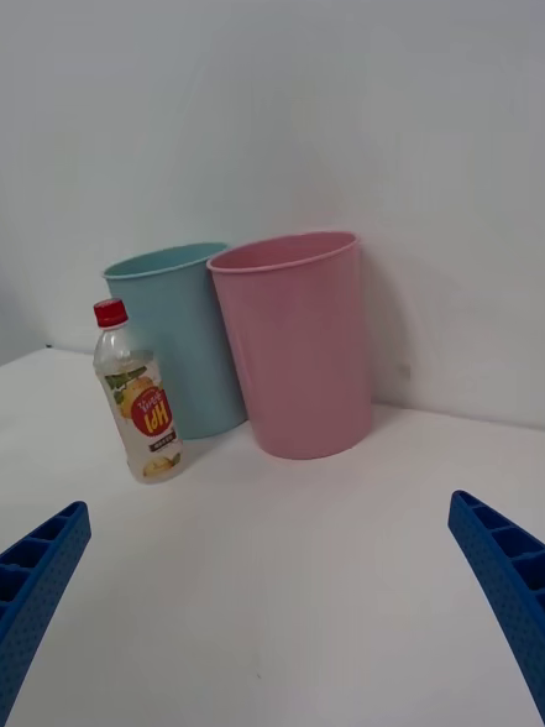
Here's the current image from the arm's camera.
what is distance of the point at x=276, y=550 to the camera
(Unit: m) 0.426m
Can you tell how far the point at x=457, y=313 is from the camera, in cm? 52.8cm
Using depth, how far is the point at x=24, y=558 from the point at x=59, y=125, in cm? 84.1cm
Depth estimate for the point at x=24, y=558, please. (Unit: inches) 4.7in
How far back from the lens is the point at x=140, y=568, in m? 0.435m
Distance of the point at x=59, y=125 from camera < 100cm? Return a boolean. true
